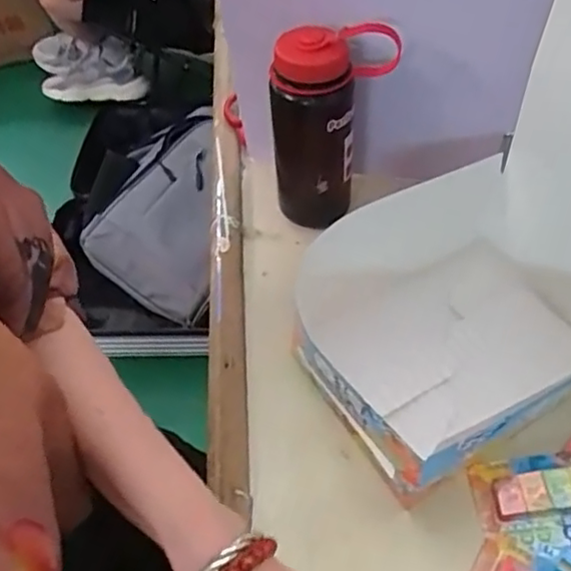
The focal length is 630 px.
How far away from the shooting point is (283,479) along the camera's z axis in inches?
17.22

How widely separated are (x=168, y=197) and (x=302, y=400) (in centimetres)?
92.3

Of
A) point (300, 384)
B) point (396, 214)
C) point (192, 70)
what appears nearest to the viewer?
point (300, 384)

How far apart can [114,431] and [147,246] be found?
39.51 inches

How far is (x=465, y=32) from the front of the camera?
1.420 ft

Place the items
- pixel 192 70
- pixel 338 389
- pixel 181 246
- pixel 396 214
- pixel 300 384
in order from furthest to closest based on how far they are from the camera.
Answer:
1. pixel 192 70
2. pixel 181 246
3. pixel 396 214
4. pixel 300 384
5. pixel 338 389

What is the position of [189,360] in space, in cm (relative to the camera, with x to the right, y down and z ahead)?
(-18.4, 14.5, 122.5)

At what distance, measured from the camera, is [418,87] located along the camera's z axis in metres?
0.550

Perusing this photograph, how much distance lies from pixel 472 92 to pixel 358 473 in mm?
318

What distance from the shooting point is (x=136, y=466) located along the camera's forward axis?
0.327 m

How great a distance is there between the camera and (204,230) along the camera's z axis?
4.245ft

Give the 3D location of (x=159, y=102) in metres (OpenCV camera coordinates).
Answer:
(-0.341, -0.499, 1.737)

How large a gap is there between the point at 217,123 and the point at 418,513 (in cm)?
45.0

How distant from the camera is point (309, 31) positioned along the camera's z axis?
0.483 m

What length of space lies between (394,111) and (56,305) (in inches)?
15.03

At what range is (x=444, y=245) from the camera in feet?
1.865

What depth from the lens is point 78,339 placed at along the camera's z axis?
373 mm

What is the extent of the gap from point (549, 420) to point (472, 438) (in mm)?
114

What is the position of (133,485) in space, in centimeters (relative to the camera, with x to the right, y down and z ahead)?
(-7.6, 10.1, 32.1)

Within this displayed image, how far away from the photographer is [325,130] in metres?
0.498

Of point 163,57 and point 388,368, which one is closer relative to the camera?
point 388,368

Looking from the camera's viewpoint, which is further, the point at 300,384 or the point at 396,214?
the point at 396,214

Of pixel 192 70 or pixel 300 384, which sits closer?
pixel 300 384
